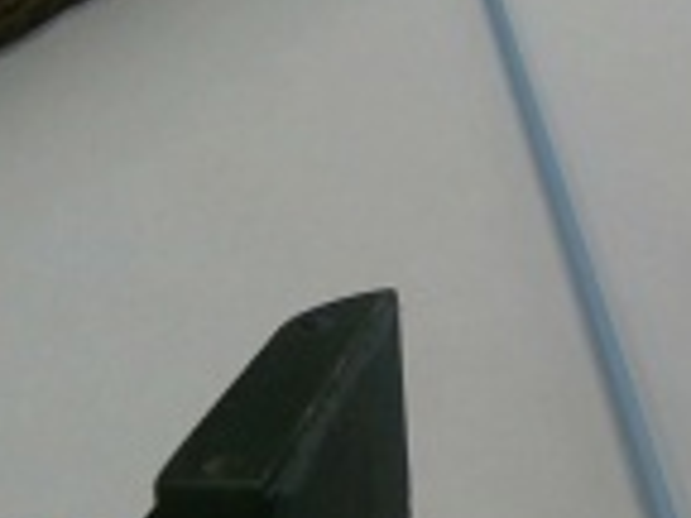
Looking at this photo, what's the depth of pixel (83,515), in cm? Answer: 23.5 cm
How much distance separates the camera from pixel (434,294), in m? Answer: 0.240 m
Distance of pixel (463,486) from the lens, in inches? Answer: 8.2 in
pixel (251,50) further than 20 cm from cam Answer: yes
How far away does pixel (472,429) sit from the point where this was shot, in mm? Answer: 215 mm
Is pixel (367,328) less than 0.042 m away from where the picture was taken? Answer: no
